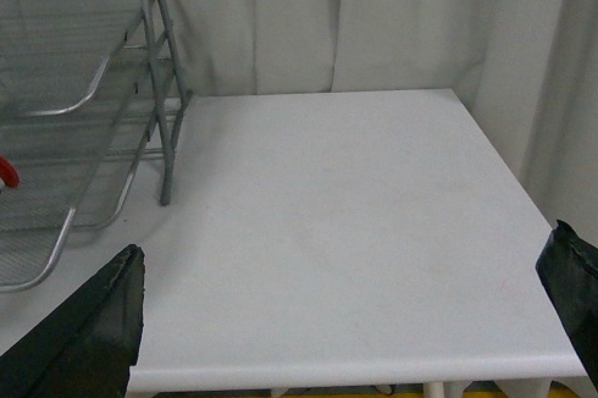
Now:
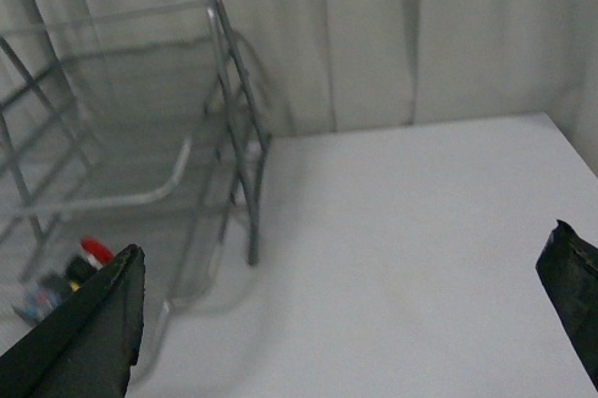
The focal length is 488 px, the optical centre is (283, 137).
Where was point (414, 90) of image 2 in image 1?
[333, 56]
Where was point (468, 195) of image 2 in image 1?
[376, 151]
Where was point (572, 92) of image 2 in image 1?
[474, 68]
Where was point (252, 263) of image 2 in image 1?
[163, 202]
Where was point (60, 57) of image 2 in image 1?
out of view
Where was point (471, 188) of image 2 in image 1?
[380, 145]
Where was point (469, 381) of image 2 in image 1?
[366, 301]
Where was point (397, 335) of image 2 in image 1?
[303, 264]
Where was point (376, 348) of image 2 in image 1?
[282, 275]
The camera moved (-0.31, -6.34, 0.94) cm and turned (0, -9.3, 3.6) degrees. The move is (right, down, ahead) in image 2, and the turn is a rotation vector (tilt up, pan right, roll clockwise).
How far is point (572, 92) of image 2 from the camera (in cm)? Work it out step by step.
Same point in image 1: (474, 68)
Lens distortion: small
Without the rotation = (474, 68) rotated by (0, 9.3, -3.6) degrees = (567, 47)
Shift in y = 47 - 92 = -45 px
Pixels from centre = 47 - 137 = -90 px
Depth = (focal length * move down - pixels from centre * move ahead) / shift = (488 * (-6.34) - (-90) * 0.94) / (-45) = (-3093.92 - (-84.6)) / (-45) = -3009.32 / (-45) = 66.9 cm
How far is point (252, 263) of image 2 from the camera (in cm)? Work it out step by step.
Same point in image 1: (163, 202)
Lens distortion: small
Without the rotation = (163, 202) rotated by (0, 9.3, -3.6) degrees = (249, 205)
Shift in y = 205 - 263 = -58 px
Pixels from centre = 205 - 137 = 68 px
Depth = (focal length * move down - pixels from centre * move ahead) / shift = (488 * (-6.34) - 68 * 0.94) / (-58) = (-3093.92 - 63.92) / (-58) = -3157.84 / (-58) = 54.4 cm
